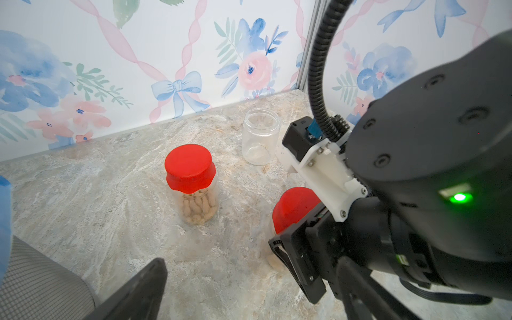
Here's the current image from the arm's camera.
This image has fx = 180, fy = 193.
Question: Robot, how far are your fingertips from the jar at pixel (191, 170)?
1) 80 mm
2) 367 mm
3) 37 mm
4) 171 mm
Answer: 4

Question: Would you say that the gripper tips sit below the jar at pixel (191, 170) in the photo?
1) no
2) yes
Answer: 2

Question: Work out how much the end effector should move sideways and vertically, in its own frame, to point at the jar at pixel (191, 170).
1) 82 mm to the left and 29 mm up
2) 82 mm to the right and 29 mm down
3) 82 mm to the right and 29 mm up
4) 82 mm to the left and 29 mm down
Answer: 4

